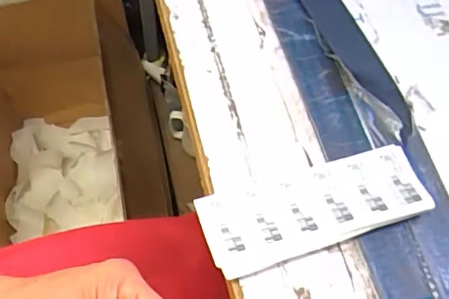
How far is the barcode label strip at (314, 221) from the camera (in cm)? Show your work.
Endpoints: (206, 244), (416, 174)
Actual size ≈ 15.3 cm
Apparent size = √((416 - 206)² + (244 - 174)²) = 221 px
Focal length ≈ 480 px
Distance from the camera = focal length · actual size / apparent size = 480 · 15.3 / 221 = 33.2 cm
